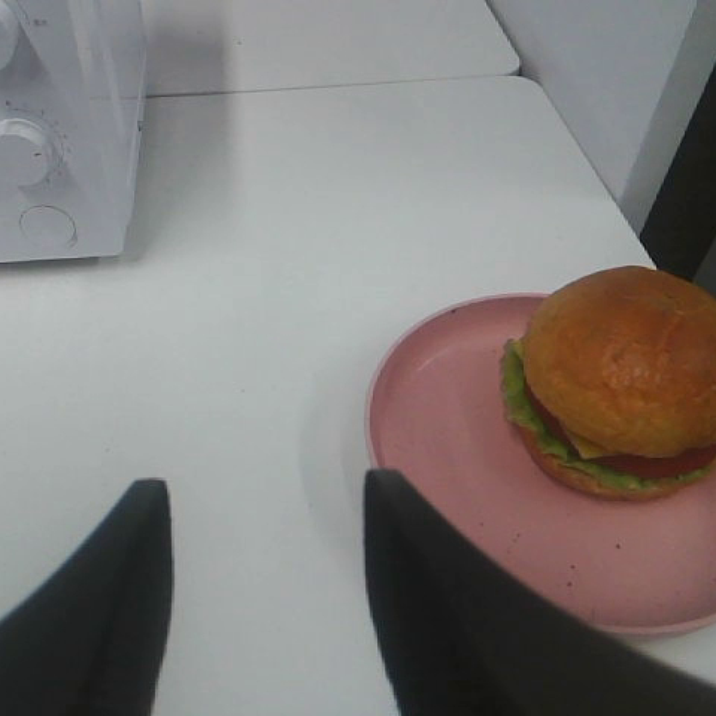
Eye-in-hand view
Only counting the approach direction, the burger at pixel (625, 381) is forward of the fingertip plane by 20.8 cm.
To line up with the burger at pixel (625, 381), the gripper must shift right.
